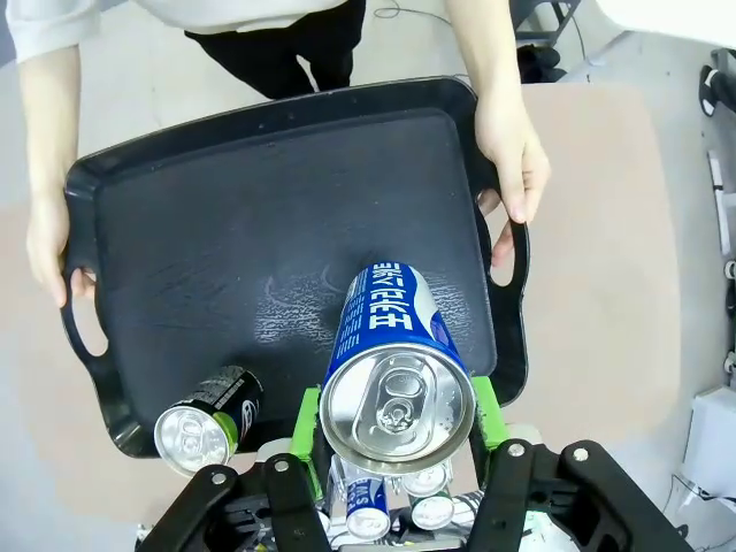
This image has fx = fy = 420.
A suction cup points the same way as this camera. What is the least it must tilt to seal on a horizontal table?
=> 5 degrees
